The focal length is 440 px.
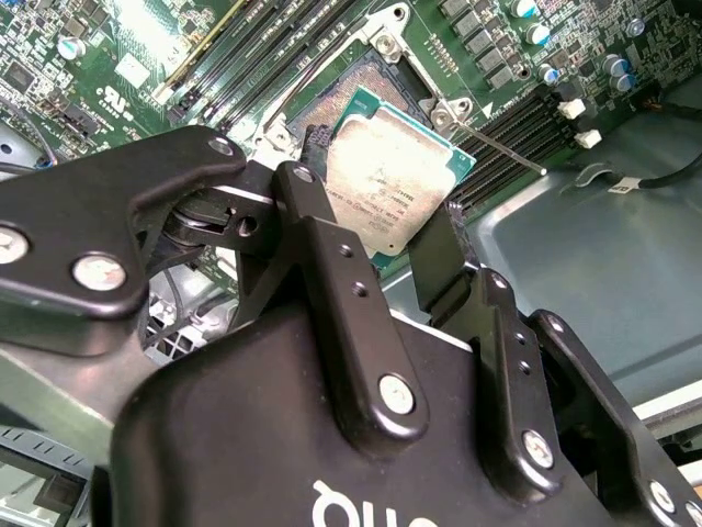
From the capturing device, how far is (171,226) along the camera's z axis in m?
0.10

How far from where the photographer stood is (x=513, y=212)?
25.7 cm

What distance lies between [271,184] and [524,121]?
17.0cm

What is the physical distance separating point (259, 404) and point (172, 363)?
14mm

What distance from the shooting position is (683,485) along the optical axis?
0.09 m

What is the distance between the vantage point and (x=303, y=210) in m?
0.10

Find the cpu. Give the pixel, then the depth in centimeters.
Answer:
[398, 187], 14.9 centimeters

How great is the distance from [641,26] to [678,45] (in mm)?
24

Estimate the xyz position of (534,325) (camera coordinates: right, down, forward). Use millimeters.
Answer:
(53, 18, 123)

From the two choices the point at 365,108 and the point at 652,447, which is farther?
the point at 365,108

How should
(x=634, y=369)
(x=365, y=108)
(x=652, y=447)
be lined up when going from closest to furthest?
(x=652, y=447), (x=365, y=108), (x=634, y=369)

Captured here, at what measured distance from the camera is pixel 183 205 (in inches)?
3.94

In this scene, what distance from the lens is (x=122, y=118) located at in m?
0.23

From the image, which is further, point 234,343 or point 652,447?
point 652,447

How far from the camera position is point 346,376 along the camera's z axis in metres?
0.07

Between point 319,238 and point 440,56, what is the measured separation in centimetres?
16.5

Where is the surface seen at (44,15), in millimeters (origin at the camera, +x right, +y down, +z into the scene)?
(-142, -115, 201)

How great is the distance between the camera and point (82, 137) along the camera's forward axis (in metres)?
0.23
